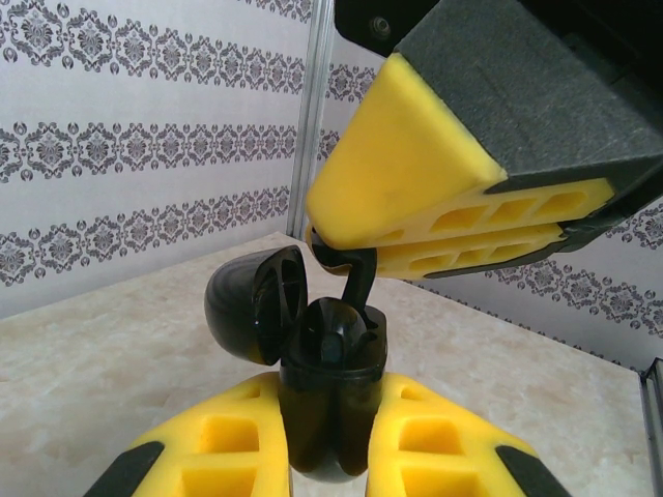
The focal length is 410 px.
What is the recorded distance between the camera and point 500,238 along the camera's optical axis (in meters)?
0.104

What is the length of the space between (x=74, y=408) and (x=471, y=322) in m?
0.565

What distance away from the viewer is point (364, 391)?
0.237 feet

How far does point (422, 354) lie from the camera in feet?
1.869

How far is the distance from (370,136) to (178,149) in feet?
2.130

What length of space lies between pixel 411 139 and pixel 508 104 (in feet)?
0.062

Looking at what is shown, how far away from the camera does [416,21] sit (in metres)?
0.146

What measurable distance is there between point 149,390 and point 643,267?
2.379 feet

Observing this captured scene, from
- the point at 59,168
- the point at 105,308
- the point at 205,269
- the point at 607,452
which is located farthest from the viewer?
the point at 205,269

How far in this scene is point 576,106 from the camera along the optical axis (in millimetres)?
75

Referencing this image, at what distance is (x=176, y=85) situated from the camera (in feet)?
2.046

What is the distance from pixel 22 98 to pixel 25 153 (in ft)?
0.207

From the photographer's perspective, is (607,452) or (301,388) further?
(607,452)

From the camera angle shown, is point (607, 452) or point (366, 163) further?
point (607, 452)

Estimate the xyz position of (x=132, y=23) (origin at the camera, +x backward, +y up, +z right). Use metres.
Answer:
(-0.541, 0.307, -0.258)

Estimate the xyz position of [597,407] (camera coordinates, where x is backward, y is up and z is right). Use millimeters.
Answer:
(-516, -199, 350)

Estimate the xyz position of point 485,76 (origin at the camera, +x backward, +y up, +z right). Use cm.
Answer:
(-7.8, 3.4, 3.1)

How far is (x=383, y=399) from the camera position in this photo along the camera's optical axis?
76mm

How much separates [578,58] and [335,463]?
0.092 metres

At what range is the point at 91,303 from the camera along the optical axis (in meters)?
0.567

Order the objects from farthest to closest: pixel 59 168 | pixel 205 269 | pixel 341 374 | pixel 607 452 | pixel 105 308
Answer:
pixel 205 269
pixel 105 308
pixel 59 168
pixel 607 452
pixel 341 374

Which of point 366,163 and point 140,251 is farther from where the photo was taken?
point 140,251

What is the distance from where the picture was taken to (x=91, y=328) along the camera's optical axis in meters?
0.515
